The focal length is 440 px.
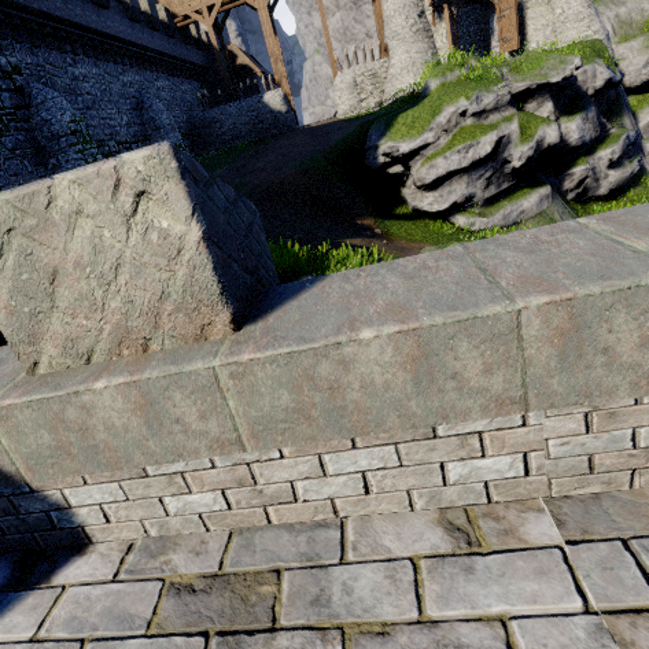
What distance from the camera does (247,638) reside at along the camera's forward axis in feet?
6.42

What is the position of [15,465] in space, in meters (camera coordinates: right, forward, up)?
(-1.75, 2.37, -0.79)

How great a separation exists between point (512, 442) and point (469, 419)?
0.24m

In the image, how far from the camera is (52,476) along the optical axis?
239 centimetres

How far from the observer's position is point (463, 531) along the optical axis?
7.31ft

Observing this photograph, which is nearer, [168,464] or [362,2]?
[168,464]

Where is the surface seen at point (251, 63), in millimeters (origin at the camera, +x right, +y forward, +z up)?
(-7027, 40200, 24913)

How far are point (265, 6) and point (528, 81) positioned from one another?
20.6 metres

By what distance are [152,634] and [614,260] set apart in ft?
8.77

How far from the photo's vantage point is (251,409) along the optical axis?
2126 mm

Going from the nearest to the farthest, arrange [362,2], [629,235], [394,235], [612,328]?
[612,328], [629,235], [394,235], [362,2]

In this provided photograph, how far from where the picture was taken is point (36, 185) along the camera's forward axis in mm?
1973

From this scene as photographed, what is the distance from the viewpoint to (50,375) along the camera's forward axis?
2.38m

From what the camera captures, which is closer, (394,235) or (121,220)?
(121,220)

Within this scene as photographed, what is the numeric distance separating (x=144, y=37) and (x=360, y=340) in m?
32.1

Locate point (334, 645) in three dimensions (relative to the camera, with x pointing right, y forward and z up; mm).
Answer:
(29, 1882, -1312)

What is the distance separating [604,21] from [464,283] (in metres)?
37.8

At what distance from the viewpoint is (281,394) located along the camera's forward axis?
2081mm

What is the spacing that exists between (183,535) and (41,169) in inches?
708

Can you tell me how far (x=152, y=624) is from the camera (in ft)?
6.96

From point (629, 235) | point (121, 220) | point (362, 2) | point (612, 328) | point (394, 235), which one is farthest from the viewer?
point (362, 2)

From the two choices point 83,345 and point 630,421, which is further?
point 83,345

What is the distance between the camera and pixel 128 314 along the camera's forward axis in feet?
7.34
